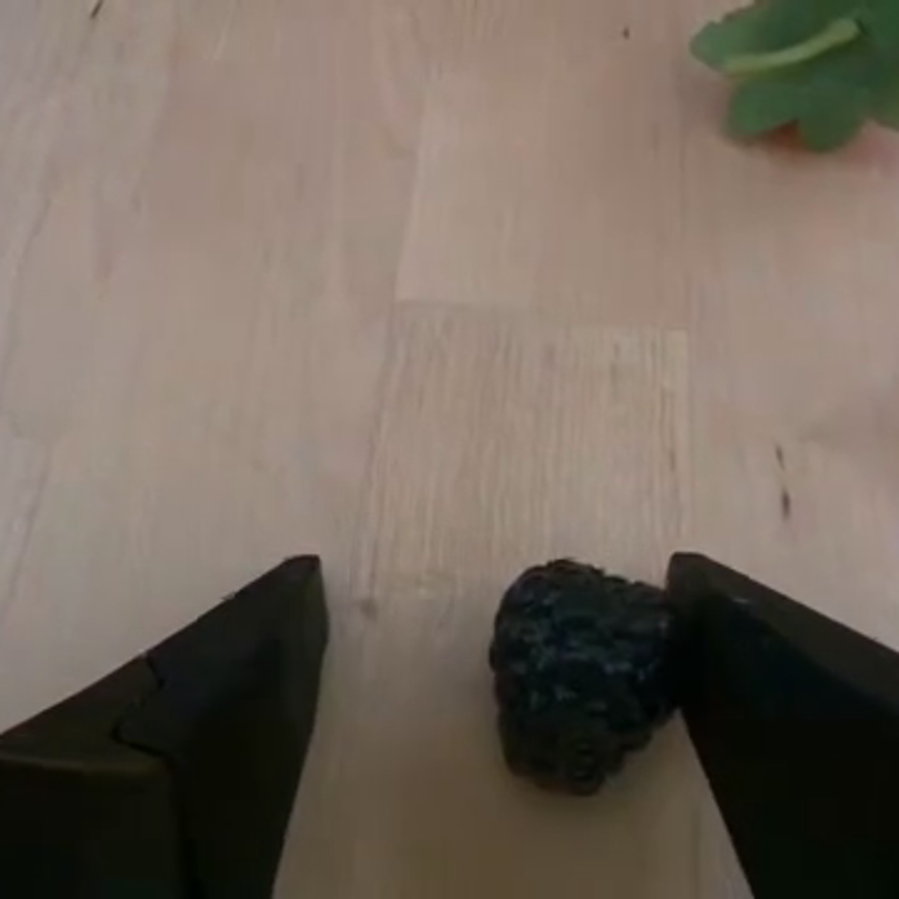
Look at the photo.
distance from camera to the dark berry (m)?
0.082 meters.
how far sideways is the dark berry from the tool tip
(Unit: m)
Right: 0.008 meters.
